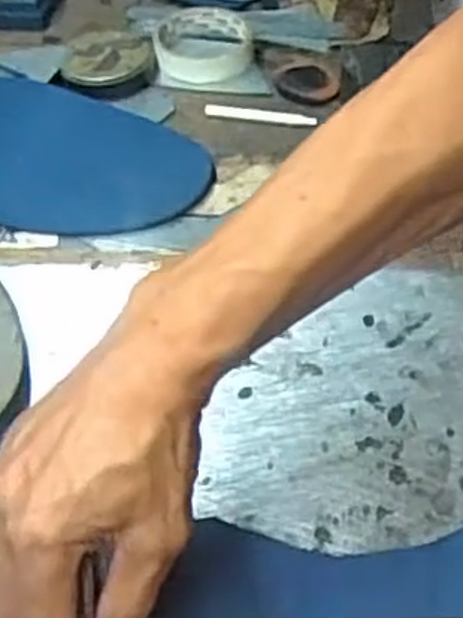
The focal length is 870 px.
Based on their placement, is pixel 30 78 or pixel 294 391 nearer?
pixel 294 391

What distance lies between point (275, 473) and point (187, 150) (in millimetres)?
287

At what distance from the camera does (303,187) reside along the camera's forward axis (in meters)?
0.353

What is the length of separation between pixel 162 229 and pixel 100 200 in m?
0.050

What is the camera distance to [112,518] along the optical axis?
0.349 m

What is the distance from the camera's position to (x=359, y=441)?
466 mm

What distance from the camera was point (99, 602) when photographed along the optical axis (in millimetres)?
379

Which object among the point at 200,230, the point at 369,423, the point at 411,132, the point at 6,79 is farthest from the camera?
the point at 6,79

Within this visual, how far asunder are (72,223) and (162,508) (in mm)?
301

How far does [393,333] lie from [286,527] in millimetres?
126

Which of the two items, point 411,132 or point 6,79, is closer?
point 411,132

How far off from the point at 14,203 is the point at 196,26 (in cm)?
24.9

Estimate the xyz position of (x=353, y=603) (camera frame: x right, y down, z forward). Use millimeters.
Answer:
(56, 130, 414)

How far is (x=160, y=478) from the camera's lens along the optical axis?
0.351m

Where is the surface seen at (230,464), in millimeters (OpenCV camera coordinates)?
(1, 78, 469)

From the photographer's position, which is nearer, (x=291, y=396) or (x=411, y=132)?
(x=411, y=132)

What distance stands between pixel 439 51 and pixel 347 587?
0.800ft

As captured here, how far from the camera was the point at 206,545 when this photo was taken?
1.418 ft

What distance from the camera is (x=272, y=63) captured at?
0.722 m

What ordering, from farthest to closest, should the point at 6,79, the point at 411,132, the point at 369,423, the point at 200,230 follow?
the point at 6,79
the point at 200,230
the point at 369,423
the point at 411,132

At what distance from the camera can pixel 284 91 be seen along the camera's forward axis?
2.262 ft

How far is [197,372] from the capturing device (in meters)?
0.352

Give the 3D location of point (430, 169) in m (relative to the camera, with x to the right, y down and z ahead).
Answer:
(0.080, -0.056, 0.342)
